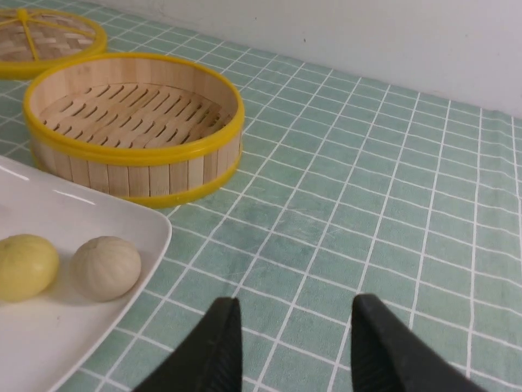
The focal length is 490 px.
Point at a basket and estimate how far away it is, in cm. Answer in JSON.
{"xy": [133, 115], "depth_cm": 56.5}
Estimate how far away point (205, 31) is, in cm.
85.9
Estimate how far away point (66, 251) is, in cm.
41.5
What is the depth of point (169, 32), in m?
0.84
